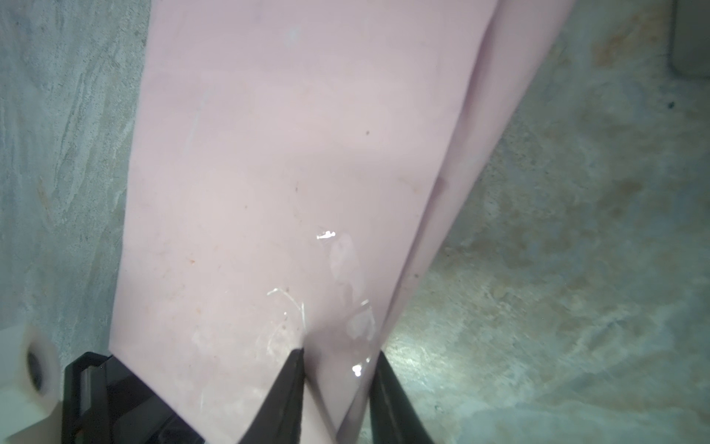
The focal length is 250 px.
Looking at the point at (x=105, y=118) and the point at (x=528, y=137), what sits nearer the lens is the point at (x=528, y=137).
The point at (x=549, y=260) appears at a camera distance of 13 cm.
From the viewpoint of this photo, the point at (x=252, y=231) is 10 cm away.
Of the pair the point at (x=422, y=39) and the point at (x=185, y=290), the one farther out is the point at (x=185, y=290).
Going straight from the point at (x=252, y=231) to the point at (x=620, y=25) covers 18 cm.
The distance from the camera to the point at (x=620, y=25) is 11 cm.
